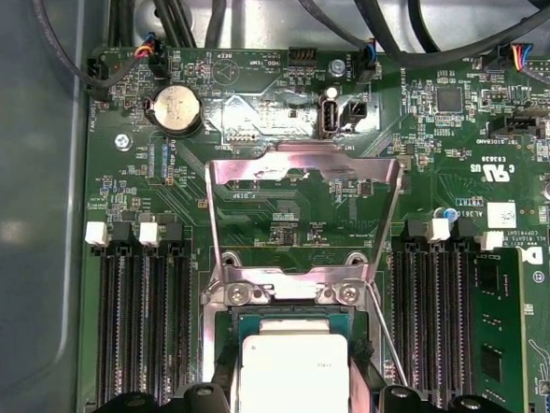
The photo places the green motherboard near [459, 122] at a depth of 6.7 in.
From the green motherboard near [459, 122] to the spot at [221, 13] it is 5.0 in.
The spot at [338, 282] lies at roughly 6.2 in from the camera.
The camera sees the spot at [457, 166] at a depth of 6.6 in.
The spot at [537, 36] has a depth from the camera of 7.4 in.
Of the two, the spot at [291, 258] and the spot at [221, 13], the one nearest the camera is the spot at [291, 258].
